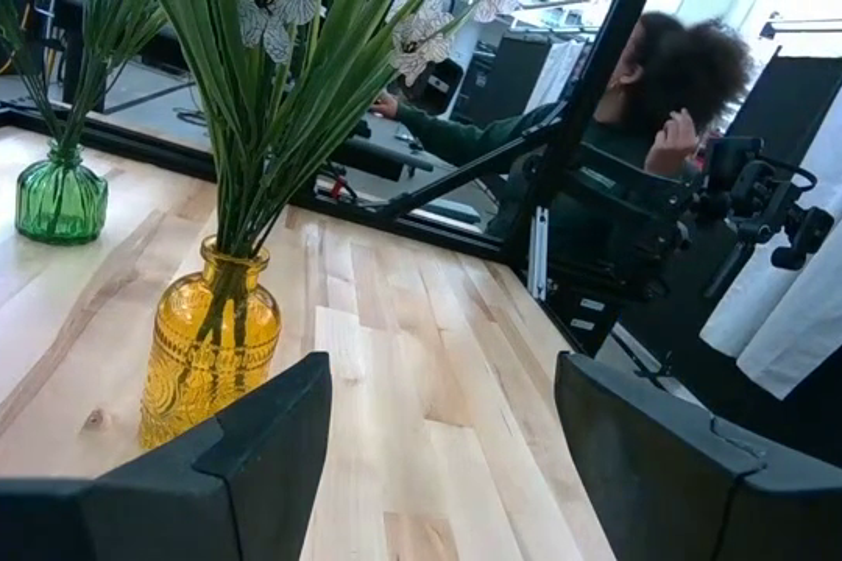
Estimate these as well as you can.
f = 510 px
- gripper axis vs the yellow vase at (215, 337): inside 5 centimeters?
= no
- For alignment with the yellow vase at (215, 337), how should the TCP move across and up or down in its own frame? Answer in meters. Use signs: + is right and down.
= -0.102, 0.052
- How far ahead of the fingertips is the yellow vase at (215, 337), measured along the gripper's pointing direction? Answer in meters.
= 0.127
